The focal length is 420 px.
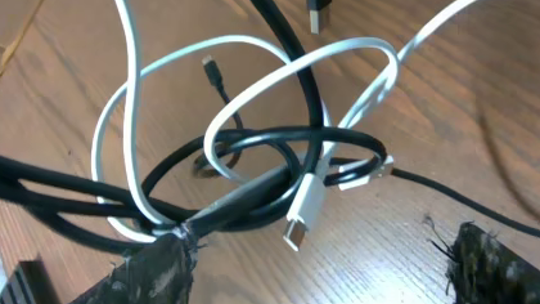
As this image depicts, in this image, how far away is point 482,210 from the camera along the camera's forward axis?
10.05 inches

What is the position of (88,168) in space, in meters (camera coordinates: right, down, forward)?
(-0.217, 0.018, 0.525)

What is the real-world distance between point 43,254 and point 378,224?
1.440ft

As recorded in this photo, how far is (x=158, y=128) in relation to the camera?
0.46m

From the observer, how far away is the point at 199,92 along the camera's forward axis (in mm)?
434

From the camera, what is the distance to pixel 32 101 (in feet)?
2.13

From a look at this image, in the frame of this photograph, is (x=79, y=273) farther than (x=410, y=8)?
Yes

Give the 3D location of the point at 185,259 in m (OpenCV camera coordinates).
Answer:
(-0.019, 0.025, 0.102)

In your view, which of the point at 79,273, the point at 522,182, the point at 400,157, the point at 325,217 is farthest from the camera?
the point at 79,273

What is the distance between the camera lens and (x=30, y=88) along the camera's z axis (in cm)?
66.6

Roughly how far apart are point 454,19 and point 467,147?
0.10 meters

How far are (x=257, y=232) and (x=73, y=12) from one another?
48.4cm

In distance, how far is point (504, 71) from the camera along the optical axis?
0.26 metres

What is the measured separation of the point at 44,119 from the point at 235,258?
0.41 metres

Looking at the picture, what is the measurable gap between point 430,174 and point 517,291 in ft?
0.74

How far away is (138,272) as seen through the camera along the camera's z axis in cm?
7.8

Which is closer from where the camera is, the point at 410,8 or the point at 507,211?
the point at 507,211

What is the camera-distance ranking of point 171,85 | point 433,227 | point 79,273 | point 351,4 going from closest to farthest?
1. point 433,227
2. point 351,4
3. point 171,85
4. point 79,273

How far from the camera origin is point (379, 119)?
0.31 metres

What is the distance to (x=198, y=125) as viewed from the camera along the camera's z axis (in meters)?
0.42

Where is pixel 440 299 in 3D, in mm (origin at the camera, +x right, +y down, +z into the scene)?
(108, 93, 262)

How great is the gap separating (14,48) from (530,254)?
0.80m

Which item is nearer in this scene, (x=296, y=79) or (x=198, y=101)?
(x=296, y=79)
